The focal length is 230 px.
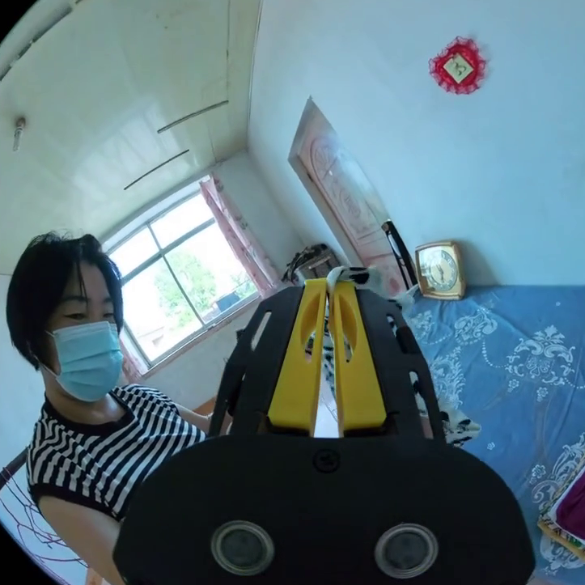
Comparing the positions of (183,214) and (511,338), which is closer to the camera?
(511,338)

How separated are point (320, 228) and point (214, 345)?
2.486 m

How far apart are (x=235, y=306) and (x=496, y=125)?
3.936 m

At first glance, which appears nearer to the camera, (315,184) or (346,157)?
(346,157)

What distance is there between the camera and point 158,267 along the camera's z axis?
380.6 centimetres

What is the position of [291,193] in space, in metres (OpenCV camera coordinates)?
(-0.040, -1.431, 3.116)

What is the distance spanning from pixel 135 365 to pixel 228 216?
3040 millimetres

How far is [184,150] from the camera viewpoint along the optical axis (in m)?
2.788

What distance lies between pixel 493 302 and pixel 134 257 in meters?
5.038

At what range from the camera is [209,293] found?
3.902 meters

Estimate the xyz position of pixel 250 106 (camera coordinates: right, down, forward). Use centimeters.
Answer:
(-71.0, -265.1, 260.3)

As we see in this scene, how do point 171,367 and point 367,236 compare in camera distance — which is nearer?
point 367,236

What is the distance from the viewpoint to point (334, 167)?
2.001 metres

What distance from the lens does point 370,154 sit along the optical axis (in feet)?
4.492

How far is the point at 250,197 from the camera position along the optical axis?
371.5cm

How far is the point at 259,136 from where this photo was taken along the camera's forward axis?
296.4 centimetres

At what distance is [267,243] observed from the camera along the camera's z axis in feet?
12.316

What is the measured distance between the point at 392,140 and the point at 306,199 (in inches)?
68.65

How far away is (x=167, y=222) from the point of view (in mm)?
3817

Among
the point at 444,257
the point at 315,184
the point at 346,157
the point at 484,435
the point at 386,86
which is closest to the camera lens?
the point at 484,435

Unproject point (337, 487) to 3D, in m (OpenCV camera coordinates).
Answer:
(0.008, 0.044, 0.039)

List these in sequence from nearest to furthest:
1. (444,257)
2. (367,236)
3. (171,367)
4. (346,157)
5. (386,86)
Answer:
(386,86) → (444,257) → (346,157) → (367,236) → (171,367)

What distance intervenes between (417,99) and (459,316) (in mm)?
1224
